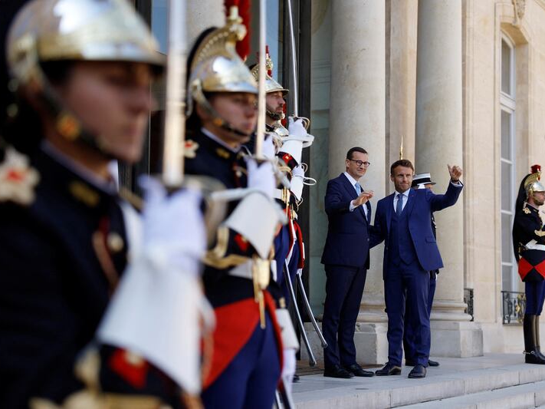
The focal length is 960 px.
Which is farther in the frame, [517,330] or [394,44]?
[517,330]

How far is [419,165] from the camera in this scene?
10.9 meters

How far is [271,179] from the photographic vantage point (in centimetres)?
296

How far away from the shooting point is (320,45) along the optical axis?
10.1 m

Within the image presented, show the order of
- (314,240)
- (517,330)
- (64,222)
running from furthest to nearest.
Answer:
(517,330), (314,240), (64,222)

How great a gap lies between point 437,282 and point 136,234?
9207 millimetres

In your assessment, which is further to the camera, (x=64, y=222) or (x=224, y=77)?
(x=224, y=77)

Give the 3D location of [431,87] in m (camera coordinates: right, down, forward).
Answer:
(1.82, -1.34, 10.89)

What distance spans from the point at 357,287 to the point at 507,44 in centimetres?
812

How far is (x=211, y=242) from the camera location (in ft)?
8.91

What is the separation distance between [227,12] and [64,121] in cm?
166

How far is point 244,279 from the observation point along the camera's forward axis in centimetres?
290

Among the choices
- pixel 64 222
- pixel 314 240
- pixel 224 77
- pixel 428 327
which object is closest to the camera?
pixel 64 222

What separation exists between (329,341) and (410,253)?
1.12 metres

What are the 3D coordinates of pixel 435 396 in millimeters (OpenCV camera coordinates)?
(1254, 1479, 7366)

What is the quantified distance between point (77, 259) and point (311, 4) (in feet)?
29.0

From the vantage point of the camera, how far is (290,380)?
10.6ft

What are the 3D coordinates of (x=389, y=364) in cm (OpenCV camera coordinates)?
(97, 133, 794)

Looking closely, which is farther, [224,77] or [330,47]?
[330,47]

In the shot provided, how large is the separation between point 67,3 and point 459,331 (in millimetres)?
9210

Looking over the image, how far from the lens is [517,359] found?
10721mm

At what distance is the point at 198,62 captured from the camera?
3124 mm

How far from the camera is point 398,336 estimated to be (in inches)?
314
